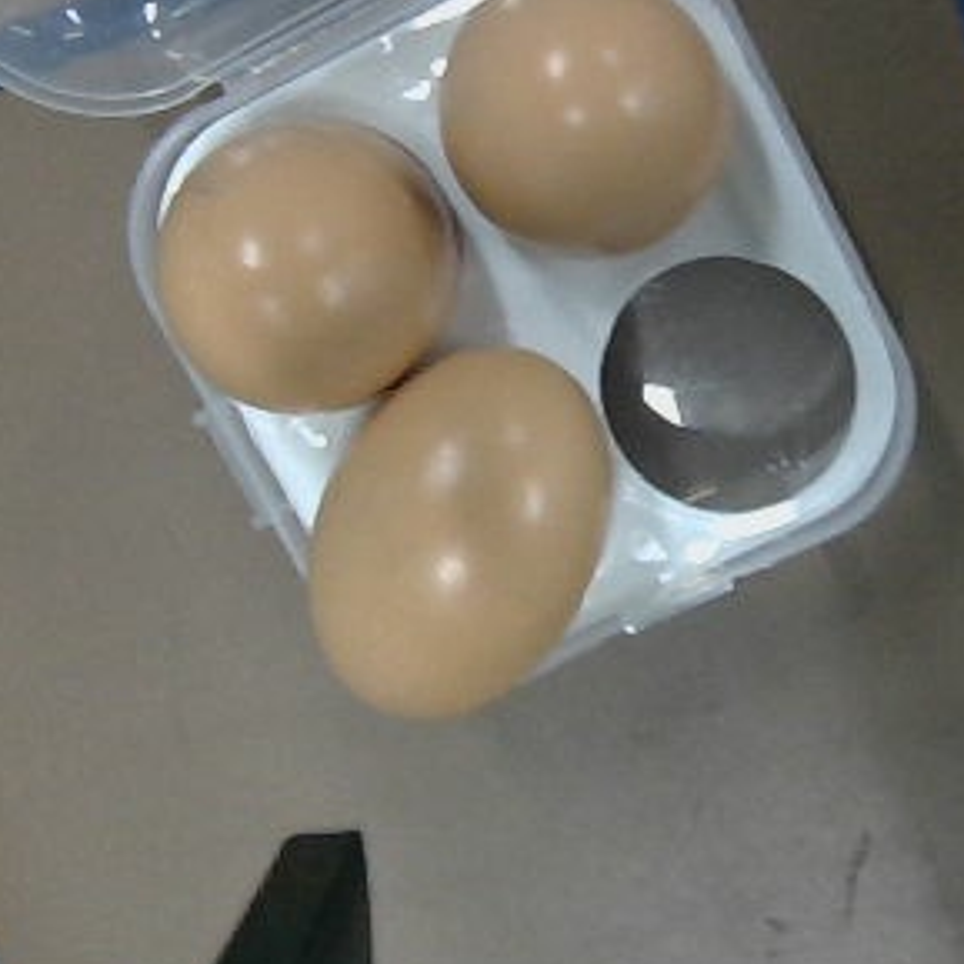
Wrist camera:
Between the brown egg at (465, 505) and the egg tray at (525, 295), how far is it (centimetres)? 4.0
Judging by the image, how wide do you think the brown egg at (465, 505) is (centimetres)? 3.9
